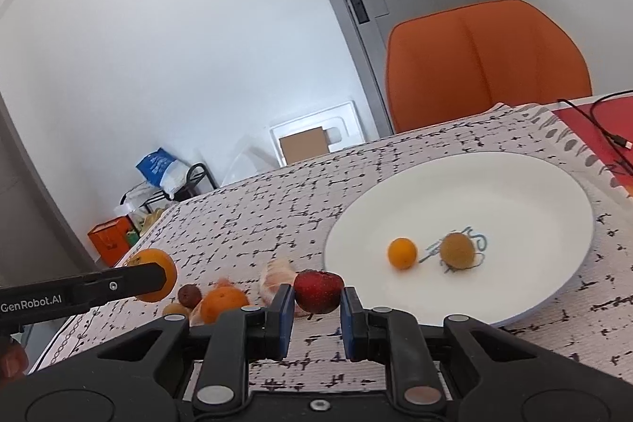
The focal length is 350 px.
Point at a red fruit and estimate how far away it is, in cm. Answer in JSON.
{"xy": [317, 292], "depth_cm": 13.3}
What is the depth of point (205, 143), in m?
1.971
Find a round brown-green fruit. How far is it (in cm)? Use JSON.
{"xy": [457, 250], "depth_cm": 23.6}
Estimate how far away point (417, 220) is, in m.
0.310
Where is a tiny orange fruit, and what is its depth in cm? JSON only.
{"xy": [402, 252], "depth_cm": 26.1}
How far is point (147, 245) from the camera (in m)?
0.537
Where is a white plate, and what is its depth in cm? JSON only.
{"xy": [523, 180], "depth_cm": 26.7}
